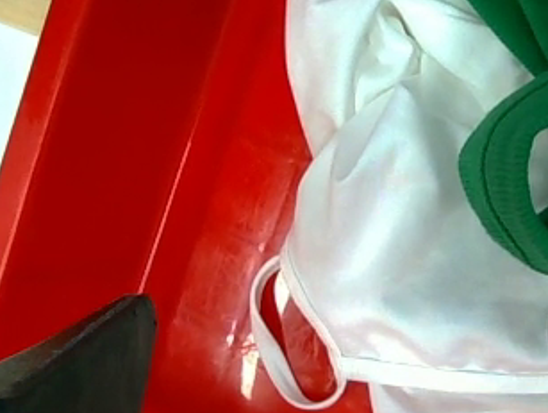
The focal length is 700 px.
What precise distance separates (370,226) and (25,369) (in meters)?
0.130

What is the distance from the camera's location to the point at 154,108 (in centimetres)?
26.0

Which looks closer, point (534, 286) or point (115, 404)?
point (115, 404)

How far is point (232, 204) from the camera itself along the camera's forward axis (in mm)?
278

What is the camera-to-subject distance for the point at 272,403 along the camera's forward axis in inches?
10.69

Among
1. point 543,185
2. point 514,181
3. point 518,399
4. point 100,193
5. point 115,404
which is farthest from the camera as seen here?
point 100,193

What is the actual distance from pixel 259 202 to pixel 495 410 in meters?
0.116

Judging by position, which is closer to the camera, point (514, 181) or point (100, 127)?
point (514, 181)

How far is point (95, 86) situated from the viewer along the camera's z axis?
231mm

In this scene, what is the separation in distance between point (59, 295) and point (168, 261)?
0.048 metres

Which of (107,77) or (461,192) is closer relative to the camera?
(461,192)

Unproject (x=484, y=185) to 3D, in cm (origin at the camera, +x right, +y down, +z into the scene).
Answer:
(5.4, -0.6, 17.4)

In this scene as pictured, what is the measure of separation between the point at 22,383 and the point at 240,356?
181 millimetres

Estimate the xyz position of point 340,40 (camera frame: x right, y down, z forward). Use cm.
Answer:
(2.1, -5.2, 22.1)

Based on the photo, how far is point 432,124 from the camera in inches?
8.35

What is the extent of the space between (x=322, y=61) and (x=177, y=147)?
0.080m

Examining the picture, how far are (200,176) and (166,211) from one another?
0.020 metres

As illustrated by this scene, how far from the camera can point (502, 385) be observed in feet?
0.730

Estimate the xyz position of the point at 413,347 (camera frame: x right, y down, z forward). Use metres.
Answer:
(0.046, 0.047, 0.227)

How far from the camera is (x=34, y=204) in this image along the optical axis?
227 mm

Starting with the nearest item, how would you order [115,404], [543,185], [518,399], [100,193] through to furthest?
1. [115,404]
2. [543,185]
3. [518,399]
4. [100,193]

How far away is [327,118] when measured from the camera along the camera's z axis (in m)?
0.231

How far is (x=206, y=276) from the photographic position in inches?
11.10
